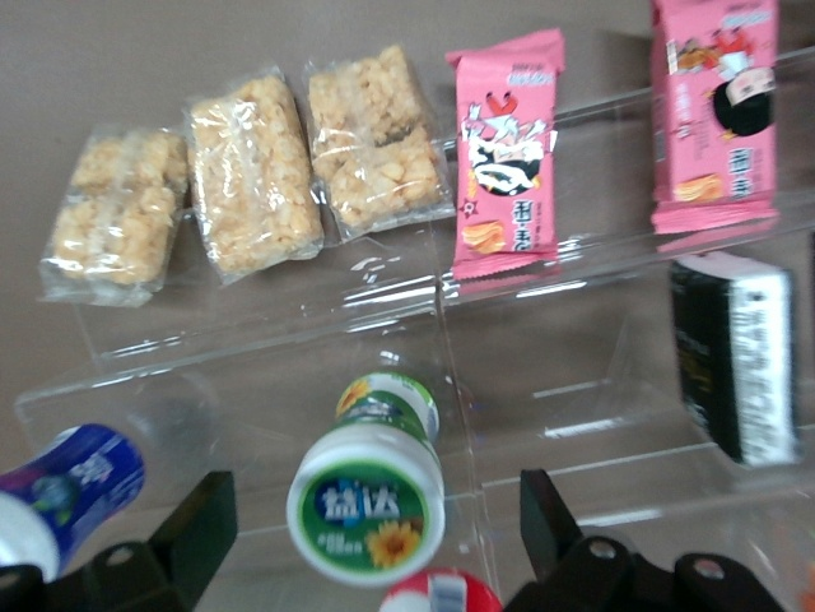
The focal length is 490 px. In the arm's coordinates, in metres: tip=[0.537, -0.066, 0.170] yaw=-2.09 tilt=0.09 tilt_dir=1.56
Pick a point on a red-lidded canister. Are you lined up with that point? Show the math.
Red-lidded canister: at (439, 593)
Going straight down, the gripper lands at: (386, 461)
Gap right in the image ≈ 0.017 m
Gap up in the image ≈ -0.056 m
Image right, in the arm's axes = (cos(yaw), sin(yaw)) = (cos(-2.09), sin(-2.09)) = (-0.496, -0.868)
Image up, in the arm's axes = (-sin(yaw), cos(yaw)) = (0.868, -0.496)
Move = gap right × image right + gap up × image up = 0.017 × (-0.496, -0.868) + (-0.056) × (0.868, -0.496) = (-0.057, 0.013) m
Goal = tip + move = (0.537, -0.066) + (-0.057, 0.013) = (0.480, -0.053) m
Length of the move = √((-0.057)² + 0.013²) = 0.058 m
Lined up (within 0.02 m)? 0.058 ≥ 0.02, so no
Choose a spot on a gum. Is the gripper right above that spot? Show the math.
Gum: at (367, 497)
Going straight down, the gripper lands at: (386, 461)
Gap right in the image ≈ -0.007 m
Gap up in the image ≈ -0.013 m
Image right, in the arm's axes = (cos(yaw), sin(yaw)) = (cos(-2.09), sin(-2.09)) = (-0.496, -0.868)
Image up, in the arm's axes = (-sin(yaw), cos(yaw)) = (0.868, -0.496)
Move = gap right × image right + gap up × image up = -0.007 × (-0.496, -0.868) + (-0.013) × (0.868, -0.496) = (-0.008, 0.013) m
Goal = tip + move = (0.537, -0.066) + (-0.008, 0.013) = (0.529, -0.053) m
Length of the move = √((-0.008)² + 0.013²) = 0.015 m
Lined up (within 0.02 m)? 0.015 < 0.02, so yes
